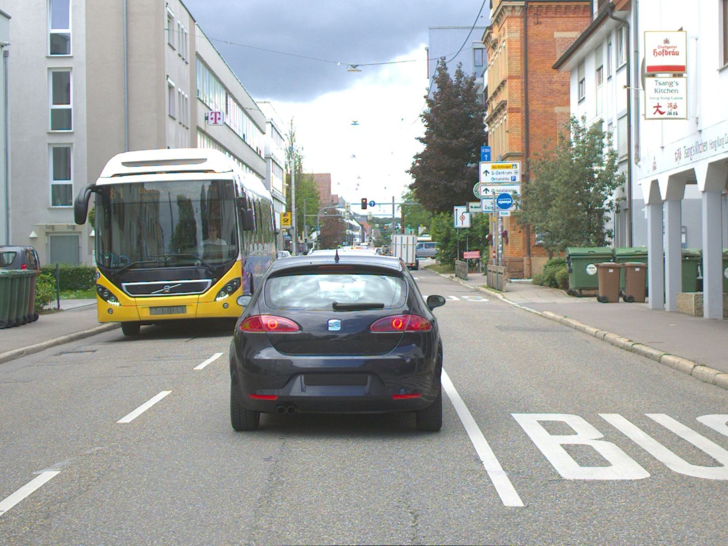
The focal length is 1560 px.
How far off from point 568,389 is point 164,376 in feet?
16.9

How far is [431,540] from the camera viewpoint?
8.22 m

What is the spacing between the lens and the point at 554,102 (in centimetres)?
6524

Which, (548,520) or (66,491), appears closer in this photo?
(548,520)

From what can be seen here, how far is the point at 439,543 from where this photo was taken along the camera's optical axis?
26.9 feet

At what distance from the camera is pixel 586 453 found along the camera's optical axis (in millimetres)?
11700

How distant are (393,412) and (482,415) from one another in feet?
8.07

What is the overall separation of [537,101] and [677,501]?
56.6 meters

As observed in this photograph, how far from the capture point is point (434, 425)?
12.1 metres

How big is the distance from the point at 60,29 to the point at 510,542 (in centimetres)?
5148

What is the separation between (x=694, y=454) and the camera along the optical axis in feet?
38.2

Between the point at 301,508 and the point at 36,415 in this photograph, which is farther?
the point at 36,415

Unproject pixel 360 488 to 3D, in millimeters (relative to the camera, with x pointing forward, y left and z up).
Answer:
(9891, 23, -1357)

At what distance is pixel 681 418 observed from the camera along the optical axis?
1412 centimetres

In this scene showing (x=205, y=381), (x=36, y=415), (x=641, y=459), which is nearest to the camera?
(x=641, y=459)

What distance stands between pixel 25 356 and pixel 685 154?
15.9m

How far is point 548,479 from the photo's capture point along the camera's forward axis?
10.3 m

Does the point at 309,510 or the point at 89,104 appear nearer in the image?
the point at 309,510

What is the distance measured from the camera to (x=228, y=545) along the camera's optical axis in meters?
8.04

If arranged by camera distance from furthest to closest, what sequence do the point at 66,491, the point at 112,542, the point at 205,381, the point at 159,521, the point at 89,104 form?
the point at 89,104, the point at 205,381, the point at 66,491, the point at 159,521, the point at 112,542

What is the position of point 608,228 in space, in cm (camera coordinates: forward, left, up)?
(4723, -741, 134)

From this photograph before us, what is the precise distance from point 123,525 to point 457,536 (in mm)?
1870

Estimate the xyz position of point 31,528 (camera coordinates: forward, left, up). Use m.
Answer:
(8.71, 1.85, -1.41)
